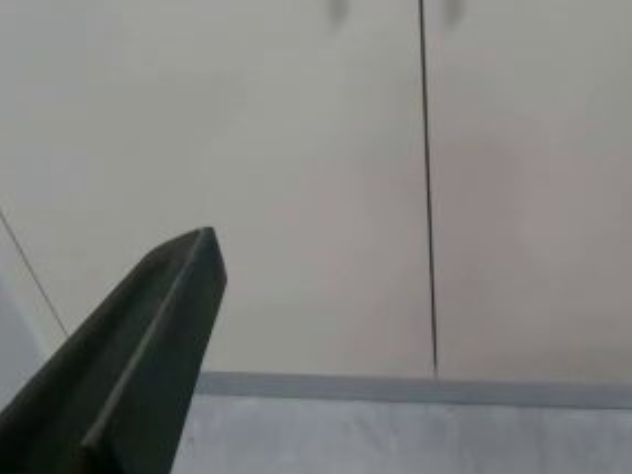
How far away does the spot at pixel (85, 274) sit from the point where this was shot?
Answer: That's 77.8 centimetres.
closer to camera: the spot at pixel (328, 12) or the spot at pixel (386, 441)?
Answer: Looks like the spot at pixel (328, 12).
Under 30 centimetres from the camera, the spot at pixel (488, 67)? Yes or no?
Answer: no
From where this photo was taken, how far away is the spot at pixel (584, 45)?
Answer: Roughly 52.0 centimetres from the viewpoint.
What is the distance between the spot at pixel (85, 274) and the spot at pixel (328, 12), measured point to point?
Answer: About 38.8 centimetres apart.
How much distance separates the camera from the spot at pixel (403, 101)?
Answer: About 58.0 centimetres.
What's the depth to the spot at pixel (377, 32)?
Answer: Looks like 54.9 centimetres.
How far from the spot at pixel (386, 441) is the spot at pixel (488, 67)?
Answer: It's about 48.7 centimetres.
